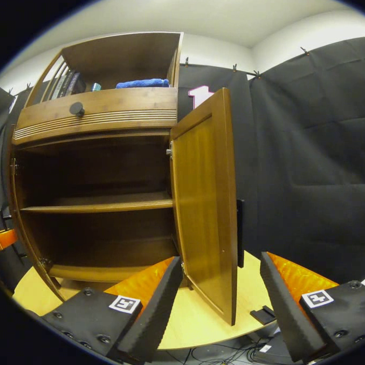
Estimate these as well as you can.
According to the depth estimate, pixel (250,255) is 27 cm from the camera.
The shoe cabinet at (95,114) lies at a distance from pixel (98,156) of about 15 cm.
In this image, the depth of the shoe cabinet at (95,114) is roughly 14 cm.
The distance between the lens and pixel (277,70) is 32 cm.
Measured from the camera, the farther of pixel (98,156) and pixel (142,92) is pixel (98,156).
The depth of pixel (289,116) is 32 cm.
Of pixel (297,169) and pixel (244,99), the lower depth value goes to pixel (297,169).
